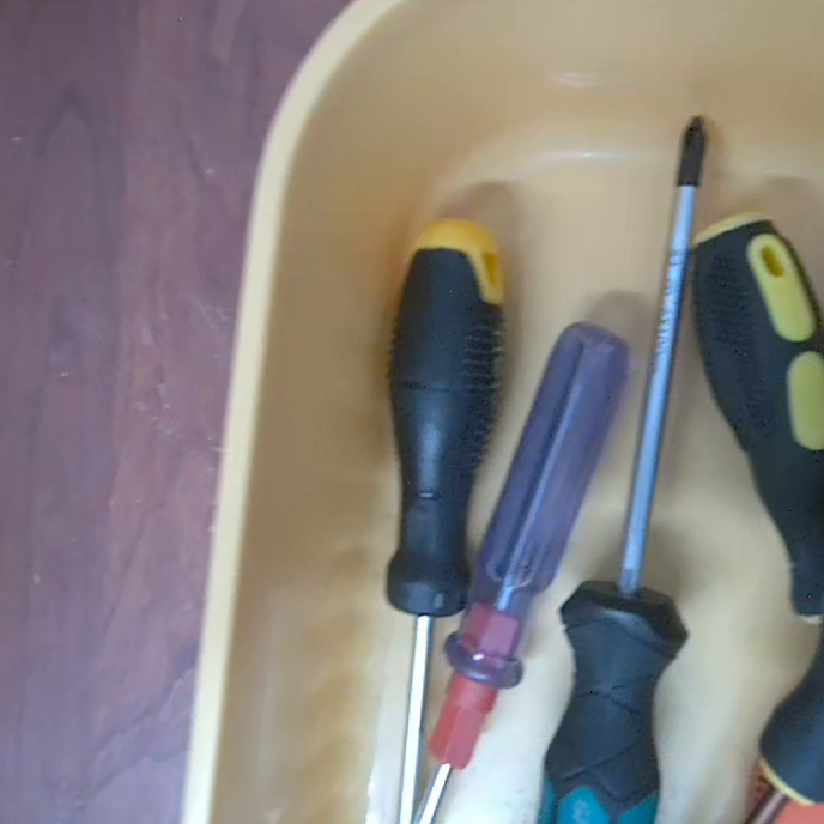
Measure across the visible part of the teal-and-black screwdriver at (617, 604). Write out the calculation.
Actual size: about 2.4 cm
Edges: (570, 596), (678, 615)
Apparent size = sqrt((678 - 570)^2 + (615 - 596)^2) = 110 px
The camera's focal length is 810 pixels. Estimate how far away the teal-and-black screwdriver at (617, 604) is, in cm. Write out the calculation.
Distance = focal length * actual size / apparent size = 810 * 2.4 / 110 = 17.7 cm
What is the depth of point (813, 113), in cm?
17.2
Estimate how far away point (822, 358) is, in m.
0.169
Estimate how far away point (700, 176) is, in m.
0.181
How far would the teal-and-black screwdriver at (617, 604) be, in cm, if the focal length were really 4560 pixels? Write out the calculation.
Distance = focal length * actual size / apparent size = 4560 * 2.4 / 110 = 99.5 cm
